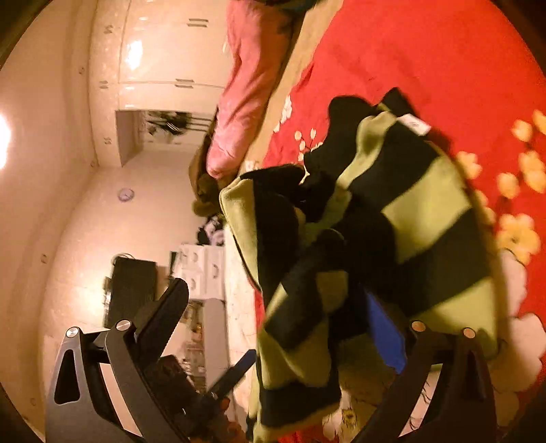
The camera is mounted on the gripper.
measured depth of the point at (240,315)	2 feet
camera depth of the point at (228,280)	3 feet
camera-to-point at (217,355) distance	4 feet
